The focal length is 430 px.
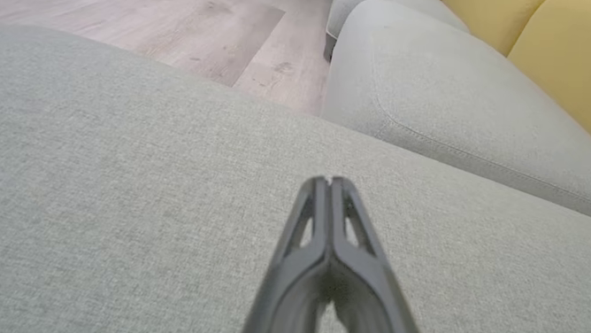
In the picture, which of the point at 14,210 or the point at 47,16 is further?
the point at 47,16

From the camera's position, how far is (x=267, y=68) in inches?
60.18

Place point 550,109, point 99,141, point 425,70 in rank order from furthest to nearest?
point 550,109 → point 425,70 → point 99,141

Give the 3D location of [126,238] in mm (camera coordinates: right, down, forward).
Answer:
(-81, 34, 214)

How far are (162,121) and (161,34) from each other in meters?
1.254

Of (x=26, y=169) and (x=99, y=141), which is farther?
(x=99, y=141)

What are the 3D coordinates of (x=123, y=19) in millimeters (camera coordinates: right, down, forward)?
(-562, -481, 1437)

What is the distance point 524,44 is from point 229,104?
143.3 centimetres

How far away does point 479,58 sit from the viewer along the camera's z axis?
1.073 metres

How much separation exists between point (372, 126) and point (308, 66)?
1.132 metres

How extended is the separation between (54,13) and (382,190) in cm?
132.6

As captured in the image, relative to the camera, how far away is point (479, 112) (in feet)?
2.230

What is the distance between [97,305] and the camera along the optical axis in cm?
18.2

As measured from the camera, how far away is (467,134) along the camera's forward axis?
0.621 metres

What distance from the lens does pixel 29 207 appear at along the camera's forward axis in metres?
0.213

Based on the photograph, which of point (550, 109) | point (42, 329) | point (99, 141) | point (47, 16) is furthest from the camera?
point (47, 16)

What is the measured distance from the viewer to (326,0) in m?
2.982

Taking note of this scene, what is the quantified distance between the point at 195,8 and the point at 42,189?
1742 mm

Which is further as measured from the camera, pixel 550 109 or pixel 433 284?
pixel 550 109

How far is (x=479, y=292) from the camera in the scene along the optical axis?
0.260 meters

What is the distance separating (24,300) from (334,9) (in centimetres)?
181.0

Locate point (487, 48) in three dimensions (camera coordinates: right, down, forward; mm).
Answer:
(609, -377, 1326)

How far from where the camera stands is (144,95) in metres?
0.342
